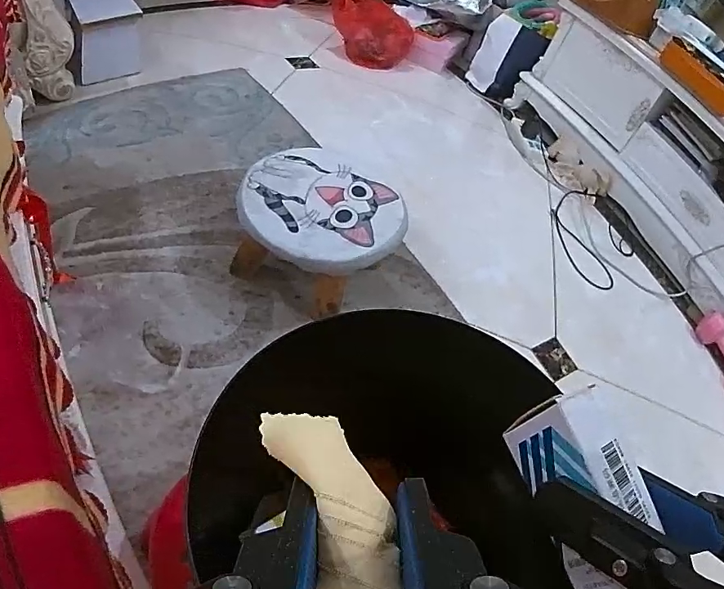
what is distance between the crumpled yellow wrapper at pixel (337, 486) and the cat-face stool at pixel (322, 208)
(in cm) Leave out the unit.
68.4

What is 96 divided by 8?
It is 12.

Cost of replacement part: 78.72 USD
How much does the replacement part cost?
The replacement part costs 78.72 USD.

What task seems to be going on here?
The gripper seems to be dropping a pale yellow wrapper into a black bin.

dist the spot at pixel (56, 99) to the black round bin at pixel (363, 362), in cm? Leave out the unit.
123.7

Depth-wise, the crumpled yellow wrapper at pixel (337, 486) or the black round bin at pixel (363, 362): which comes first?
crumpled yellow wrapper

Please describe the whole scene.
A gripper is in a home with a white tiled floor and a grey patterned rug, on which a low round stool stands. In the foreground is a black round container, with a pale yellow item held above it and a blue and white box to the right. A white cabinet with loose cables in front of it runs along the right side, and red fabric is visible on the left.

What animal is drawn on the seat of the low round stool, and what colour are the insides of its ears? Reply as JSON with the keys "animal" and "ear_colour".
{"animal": "cat", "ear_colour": "pink"}

